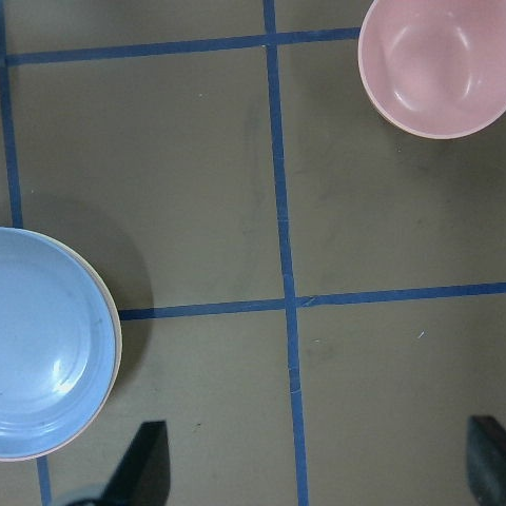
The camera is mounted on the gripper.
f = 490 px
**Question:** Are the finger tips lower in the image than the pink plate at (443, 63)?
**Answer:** yes

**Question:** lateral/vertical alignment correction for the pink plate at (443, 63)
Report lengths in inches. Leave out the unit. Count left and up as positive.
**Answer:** [-5.3, 7.9]

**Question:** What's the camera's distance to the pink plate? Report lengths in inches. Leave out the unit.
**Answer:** 17.0

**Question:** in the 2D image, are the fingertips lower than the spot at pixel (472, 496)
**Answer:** no

